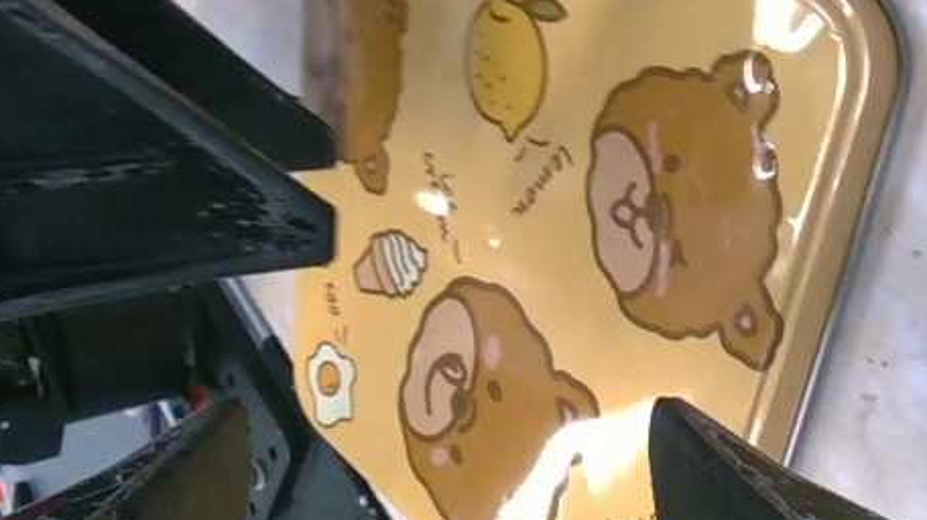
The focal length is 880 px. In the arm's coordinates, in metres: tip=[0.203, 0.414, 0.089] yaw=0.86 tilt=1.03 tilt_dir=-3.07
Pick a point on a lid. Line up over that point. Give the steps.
Lid: at (602, 96)
Spot straight below the gripper: (674, 350)
Offset right in the image ≈ -0.021 m
Offset up in the image ≈ 0.053 m
Image right, in the arm's axes = (cos(yaw), sin(yaw)) = (cos(0.86), sin(0.86)) = (0.652, 0.758)
Image up, in the arm's axes = (-sin(yaw), cos(yaw)) = (-0.758, 0.652)
Move = offset right · image right + offset up · image up = -0.021 · (0.652, 0.758) + 0.053 · (-0.758, 0.652) = (-0.054, 0.019) m
Goal = tip + move = (0.203, 0.414) + (-0.054, 0.019) = (0.149, 0.433) m
Distance to move = √((-0.054)² + 0.019²) = 0.057 m
Lined up to begin with (within 0.02 m)? 0.057 ≥ 0.02, so no
